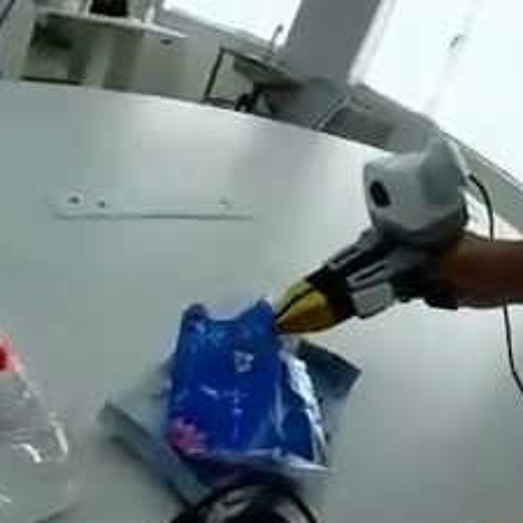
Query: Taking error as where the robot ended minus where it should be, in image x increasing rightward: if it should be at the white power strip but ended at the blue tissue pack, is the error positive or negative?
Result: Positive.
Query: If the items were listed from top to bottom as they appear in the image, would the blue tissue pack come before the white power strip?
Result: No.
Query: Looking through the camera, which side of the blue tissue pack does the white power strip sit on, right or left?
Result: Left.
